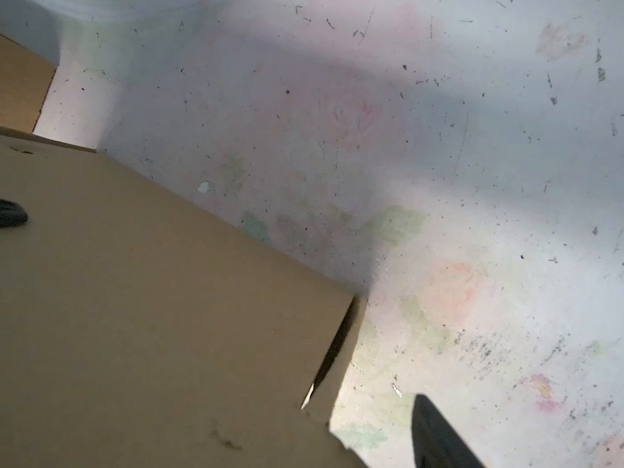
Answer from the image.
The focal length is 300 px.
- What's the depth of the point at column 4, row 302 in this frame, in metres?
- 0.096 m
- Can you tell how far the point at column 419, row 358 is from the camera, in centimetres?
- 23.5 cm
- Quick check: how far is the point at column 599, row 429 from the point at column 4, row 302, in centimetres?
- 34.1 cm
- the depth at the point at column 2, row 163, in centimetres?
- 18.9 cm
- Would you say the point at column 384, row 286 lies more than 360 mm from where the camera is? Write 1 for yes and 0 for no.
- 0
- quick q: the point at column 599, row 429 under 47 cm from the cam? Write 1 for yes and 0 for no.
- 1
